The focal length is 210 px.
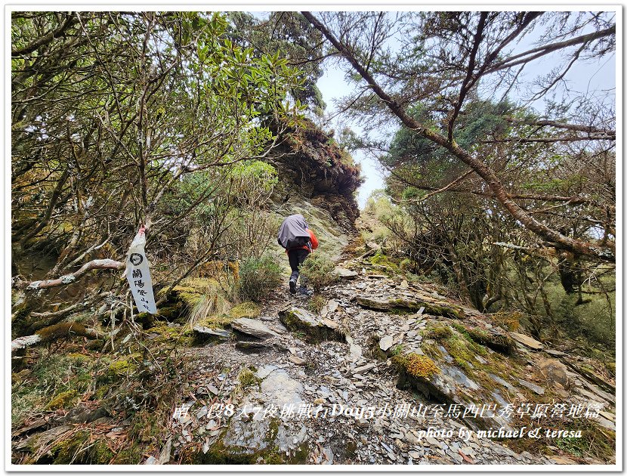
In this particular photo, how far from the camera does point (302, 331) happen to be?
303 cm

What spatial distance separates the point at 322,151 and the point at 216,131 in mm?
7706

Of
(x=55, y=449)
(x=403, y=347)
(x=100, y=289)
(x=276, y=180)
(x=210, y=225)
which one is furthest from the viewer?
(x=276, y=180)

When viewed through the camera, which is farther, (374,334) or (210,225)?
(210,225)

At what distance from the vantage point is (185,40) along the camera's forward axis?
167 centimetres

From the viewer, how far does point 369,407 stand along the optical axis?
6.44ft

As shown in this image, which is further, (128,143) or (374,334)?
(374,334)

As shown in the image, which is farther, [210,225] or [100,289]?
[210,225]

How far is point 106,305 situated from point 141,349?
2.44ft

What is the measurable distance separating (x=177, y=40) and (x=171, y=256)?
149 inches

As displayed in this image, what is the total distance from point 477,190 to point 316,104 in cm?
698

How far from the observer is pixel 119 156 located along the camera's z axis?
215 centimetres

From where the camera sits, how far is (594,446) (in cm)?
177

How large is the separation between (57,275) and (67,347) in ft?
4.26

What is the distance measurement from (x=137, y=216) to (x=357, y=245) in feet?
24.3

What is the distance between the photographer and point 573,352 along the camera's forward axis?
3934mm

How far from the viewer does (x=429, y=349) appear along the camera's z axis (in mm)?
2455

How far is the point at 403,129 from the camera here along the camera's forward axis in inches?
190

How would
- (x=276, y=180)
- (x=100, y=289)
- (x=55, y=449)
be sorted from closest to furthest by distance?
(x=55, y=449), (x=100, y=289), (x=276, y=180)

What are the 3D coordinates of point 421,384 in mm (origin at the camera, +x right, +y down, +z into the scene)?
(1114, 1513, 2150)

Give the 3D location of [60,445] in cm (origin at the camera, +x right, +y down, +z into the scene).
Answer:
(-169, 138, 139)

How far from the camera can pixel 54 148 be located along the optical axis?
84.4 inches

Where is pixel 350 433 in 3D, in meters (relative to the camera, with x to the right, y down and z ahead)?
(0.31, 1.60, 1.70)
